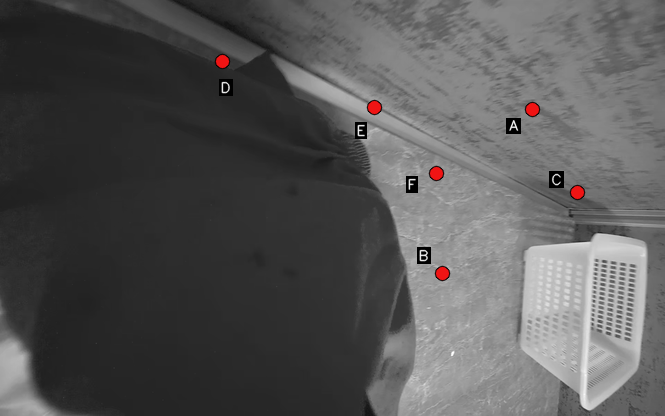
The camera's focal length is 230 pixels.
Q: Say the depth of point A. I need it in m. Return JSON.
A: {"value_m": 0.252}
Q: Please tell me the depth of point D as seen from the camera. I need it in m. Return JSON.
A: {"value_m": 0.213}
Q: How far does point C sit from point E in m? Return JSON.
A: {"value_m": 0.500}
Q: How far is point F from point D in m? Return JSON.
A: {"value_m": 0.303}
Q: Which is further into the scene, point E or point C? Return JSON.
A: {"value": "point C"}
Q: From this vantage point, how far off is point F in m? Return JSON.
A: {"value_m": 0.351}
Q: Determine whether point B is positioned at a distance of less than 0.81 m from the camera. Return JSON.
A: {"value": true}
